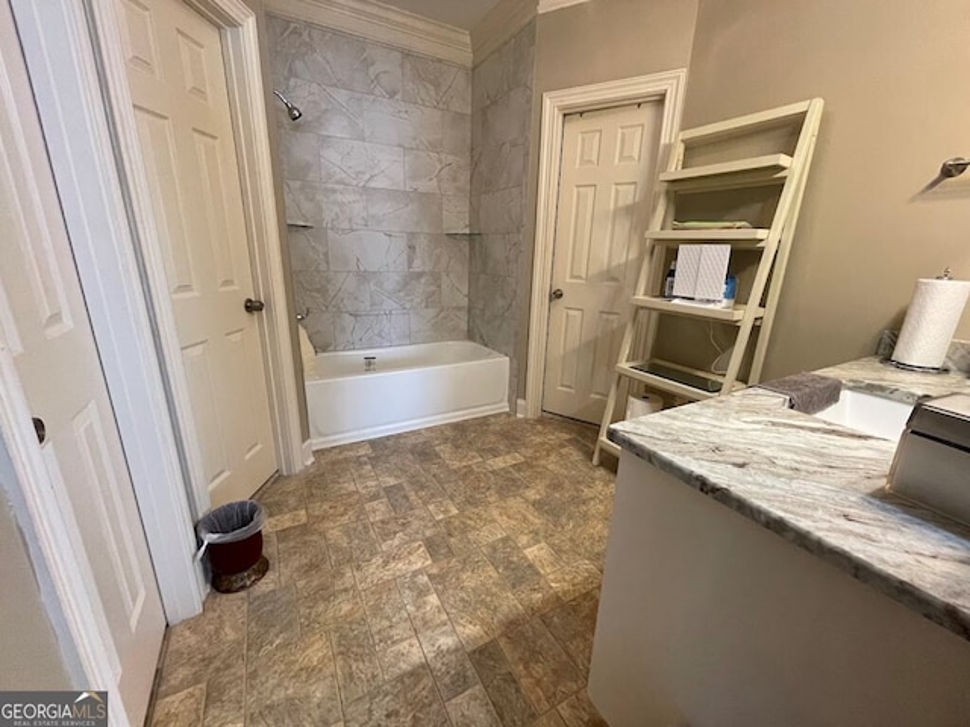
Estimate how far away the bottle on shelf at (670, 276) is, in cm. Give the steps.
Opposite edges: (673, 259), (668, 297)
Actual size ≈ 17.4 cm
Size in pixels = √((673 − 668)² + (297 − 259)²) = 38 px
Focal length ≈ 400 px
Distance from the camera = focal length × actual size ÷ size in pixels = 400 × 17.4 ÷ 38 = 183.2 cm
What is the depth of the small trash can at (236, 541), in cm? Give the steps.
Opposite edges: (231, 502), (231, 593)
Actual size ≈ 30.4 cm
Size in pixels = 593 − 502 = 91 px
Distance from the camera = focal length × actual size ÷ size in pixels = 400 × 30.4 ÷ 91 = 133.6 cm
